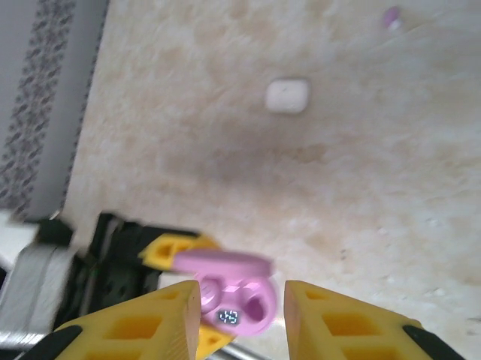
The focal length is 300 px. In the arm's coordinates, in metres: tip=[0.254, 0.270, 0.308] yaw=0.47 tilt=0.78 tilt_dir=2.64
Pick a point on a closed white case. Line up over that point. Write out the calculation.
Closed white case: pixel (287, 95)
Spot straight below the gripper: (362, 248)
Error right in the image ≈ -0.078 m
Error up in the image ≈ 0.202 m
Image right, in the arm's axes = (cos(yaw), sin(yaw)) = (cos(0.47), sin(0.47)) = (0.892, 0.453)
Image up, in the arm's axes = (-sin(yaw), cos(yaw)) = (-0.453, 0.892)
Move = error right * image right + error up * image up = -0.078 * (0.892, 0.453) + 0.202 * (-0.453, 0.892) = (-0.161, 0.145) m
New position = tip + move = (0.254, 0.270) + (-0.161, 0.145) = (0.093, 0.415) m
Length of the move = sqrt((-0.161)^2 + 0.145^2) = 0.217 m
Lined up before moving (within 0.02 m)? 0.217 >= 0.02, so no
